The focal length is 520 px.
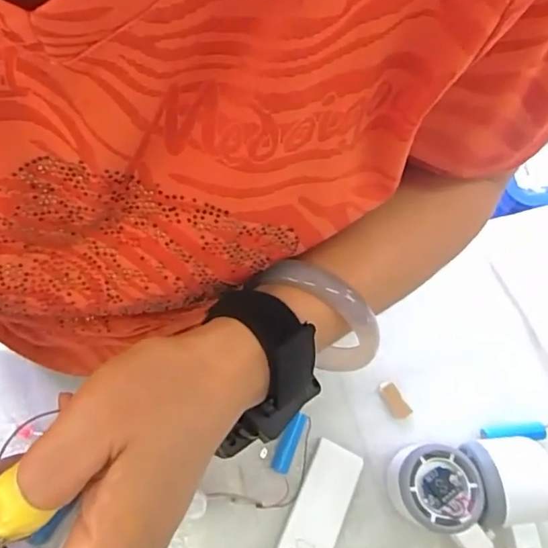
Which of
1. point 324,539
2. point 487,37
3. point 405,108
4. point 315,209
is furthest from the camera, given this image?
point 324,539

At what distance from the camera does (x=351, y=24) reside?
0.160 metres

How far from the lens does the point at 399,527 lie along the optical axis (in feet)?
1.447

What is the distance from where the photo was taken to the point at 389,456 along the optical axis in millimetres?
458

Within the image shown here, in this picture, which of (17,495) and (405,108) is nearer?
(17,495)

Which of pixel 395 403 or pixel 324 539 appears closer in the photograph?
pixel 324 539

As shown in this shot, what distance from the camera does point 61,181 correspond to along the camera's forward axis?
20.2 cm

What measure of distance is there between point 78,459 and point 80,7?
0.141m

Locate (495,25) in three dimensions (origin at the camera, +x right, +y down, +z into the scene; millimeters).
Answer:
(68, -78, 163)

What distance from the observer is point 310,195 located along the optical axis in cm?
21.3

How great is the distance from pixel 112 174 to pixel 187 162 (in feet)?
0.096

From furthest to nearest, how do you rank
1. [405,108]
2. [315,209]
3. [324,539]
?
[324,539] → [315,209] → [405,108]

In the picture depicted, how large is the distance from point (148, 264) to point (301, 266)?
7.5 cm

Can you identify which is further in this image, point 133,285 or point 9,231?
point 133,285

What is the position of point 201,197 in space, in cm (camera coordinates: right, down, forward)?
(-3.0, -3.1, 20.6)

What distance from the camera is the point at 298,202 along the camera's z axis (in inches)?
8.40

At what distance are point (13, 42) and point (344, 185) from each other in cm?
13.3

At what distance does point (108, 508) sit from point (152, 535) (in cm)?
2.2

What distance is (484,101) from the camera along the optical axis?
0.214m

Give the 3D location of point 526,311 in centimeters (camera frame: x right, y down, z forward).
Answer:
(22.5, 3.2, 49.8)

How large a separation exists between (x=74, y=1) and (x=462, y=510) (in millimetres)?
409

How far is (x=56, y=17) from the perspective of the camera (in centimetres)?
14.0

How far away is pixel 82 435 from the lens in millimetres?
176
